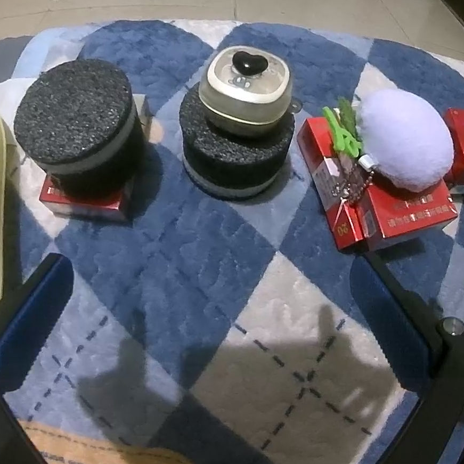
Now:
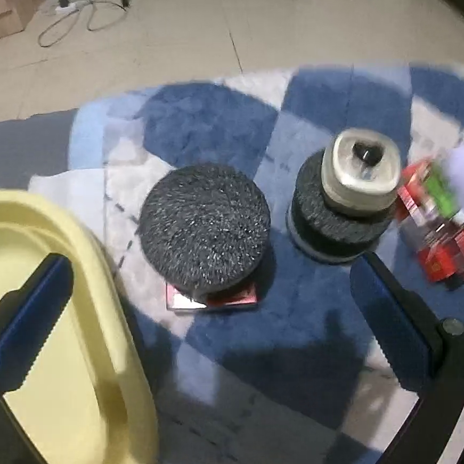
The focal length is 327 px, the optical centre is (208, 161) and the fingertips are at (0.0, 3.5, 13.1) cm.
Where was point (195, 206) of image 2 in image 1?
[66, 90]
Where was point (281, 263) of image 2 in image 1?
[165, 185]
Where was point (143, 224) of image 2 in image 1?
[23, 102]
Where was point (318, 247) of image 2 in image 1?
[202, 171]
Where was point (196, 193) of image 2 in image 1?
[73, 80]
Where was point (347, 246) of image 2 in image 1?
[223, 168]
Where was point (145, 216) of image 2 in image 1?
[26, 96]
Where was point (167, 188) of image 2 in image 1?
[49, 75]
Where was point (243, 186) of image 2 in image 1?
[113, 78]
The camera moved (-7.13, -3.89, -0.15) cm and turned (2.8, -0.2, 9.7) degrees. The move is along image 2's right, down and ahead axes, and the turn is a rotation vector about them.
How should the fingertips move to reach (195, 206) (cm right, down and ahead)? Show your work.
Match in image 1: (66, 90)
Lens distortion: too large to triangulate
Estimated depth ≈ 16.0 cm
Right of the camera = (x - centre x) × depth / focal length = (195 - 208) × 16.0 / 327 = -0.6 cm
Down from the camera = (y - centre y) × depth / focal length = (206 - 161) × 16.0 / 327 = 2.2 cm
From the fingertips = (right, down, depth) - fingertips = (-0.6, 2.2, 16.0) - (0.0, 3.5, 13.1) = (-0.6, -1.3, 2.9) cm
Between the fingers? no
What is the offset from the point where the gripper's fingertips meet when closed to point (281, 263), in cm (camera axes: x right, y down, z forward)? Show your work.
Match in image 1: (165, 185)
Lens distortion: small
With the camera's turn undone = (165, 185) rotated by (-2.8, 0.2, -9.7) degrees = (172, 208)
Disparity in x = 172 - 281 = -109 px
Pixels from centre = 172 - 208 = -36 px
Depth = (focal length × move right - pixels from centre × move ahead) / disparity = (327 × (-7.13) - (-36) × (-0.15)) / (-109) = (-2331.51 - 5.4) / (-109) = -2336.91 / (-109) = 21.4 cm
Right of the camera ≈ 5.1 cm
Down from the camera ≈ 7.0 cm
From the fingertips = (right, down, depth) - fingertips = (5.1, 7.0, 21.4) - (0.0, 3.5, 13.1) = (5.1, 3.5, 8.3) cm
Between the fingers? no
